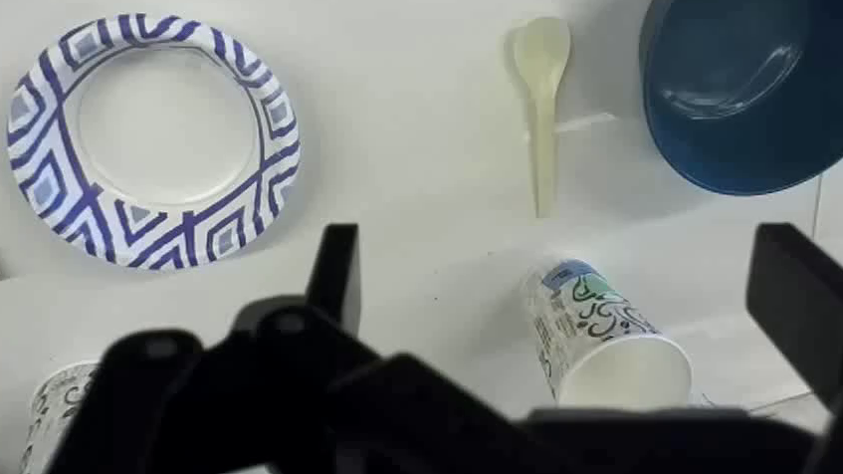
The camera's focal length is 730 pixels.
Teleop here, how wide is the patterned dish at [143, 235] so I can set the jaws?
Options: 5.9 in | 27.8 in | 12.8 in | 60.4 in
5.9 in
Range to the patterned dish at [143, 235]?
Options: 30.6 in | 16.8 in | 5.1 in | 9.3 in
16.8 in
